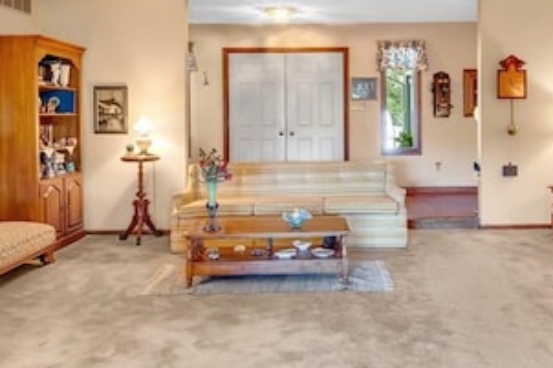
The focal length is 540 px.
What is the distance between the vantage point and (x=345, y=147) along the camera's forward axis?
797 cm

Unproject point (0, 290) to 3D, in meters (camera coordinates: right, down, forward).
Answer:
(-1.98, 0.74, 4.30)

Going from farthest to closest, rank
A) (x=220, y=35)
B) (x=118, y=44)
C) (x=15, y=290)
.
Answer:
(x=220, y=35)
(x=118, y=44)
(x=15, y=290)

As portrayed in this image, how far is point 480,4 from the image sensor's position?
5.42m

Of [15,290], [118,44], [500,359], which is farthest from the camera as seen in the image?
[118,44]

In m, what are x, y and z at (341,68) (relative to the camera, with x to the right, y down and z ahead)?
(0.97, -1.71, 7.80)

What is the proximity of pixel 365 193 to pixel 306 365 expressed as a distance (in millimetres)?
3222

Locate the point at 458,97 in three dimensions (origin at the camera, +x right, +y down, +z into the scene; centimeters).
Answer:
(273, -129, 779)

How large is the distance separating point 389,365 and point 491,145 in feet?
11.6

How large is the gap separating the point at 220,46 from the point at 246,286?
466 centimetres

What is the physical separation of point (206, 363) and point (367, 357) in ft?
2.71

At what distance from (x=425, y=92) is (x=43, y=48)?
513cm

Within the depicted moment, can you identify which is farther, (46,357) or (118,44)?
(118,44)

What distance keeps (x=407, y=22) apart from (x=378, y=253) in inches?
162

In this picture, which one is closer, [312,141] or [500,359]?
[500,359]

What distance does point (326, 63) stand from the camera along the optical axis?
7.83 meters

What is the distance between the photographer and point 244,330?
334 centimetres

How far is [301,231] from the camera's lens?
4.14m

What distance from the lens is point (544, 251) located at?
188 inches

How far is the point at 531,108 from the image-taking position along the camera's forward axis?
5.53 m

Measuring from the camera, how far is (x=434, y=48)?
7709mm

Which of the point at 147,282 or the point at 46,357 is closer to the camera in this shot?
the point at 46,357

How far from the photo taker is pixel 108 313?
12.1 feet
